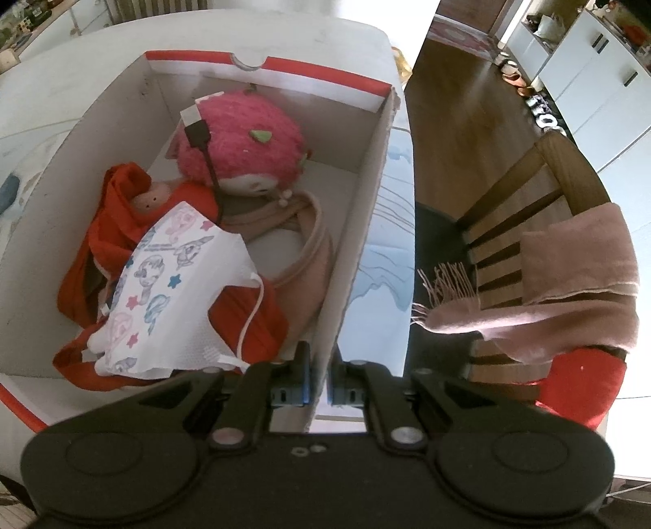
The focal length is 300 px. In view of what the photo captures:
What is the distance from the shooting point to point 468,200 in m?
1.157

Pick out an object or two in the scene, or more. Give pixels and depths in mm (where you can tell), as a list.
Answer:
- red-clothed doll [138, 203]: 181 mm
- pink band [313, 252]
- pink scarf [570, 293]: 318 mm
- red-and-white cardboard box [358, 227]
- pink plush toy [248, 142]: 169 mm
- patterned white face mask [175, 285]: 142 mm

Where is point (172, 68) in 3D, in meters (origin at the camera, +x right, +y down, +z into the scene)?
(-0.123, -0.172, 0.183)

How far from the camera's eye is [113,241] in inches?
6.56

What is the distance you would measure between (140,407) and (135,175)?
0.608 ft

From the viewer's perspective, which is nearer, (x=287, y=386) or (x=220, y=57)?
(x=287, y=386)

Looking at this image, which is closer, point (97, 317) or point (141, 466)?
point (141, 466)

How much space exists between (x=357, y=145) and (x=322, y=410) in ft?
0.682

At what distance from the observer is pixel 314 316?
8.36 inches

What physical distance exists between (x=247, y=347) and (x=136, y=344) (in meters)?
0.058

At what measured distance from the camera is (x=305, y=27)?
349 millimetres

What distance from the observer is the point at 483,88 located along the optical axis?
150.5cm

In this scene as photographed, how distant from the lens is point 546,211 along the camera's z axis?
123.3 cm

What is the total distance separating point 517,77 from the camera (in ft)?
5.115

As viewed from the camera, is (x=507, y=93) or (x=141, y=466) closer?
(x=141, y=466)

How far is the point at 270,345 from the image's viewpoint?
0.531ft

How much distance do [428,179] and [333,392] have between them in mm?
1237

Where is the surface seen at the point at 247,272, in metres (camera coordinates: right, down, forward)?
(-0.040, -0.003, 0.158)
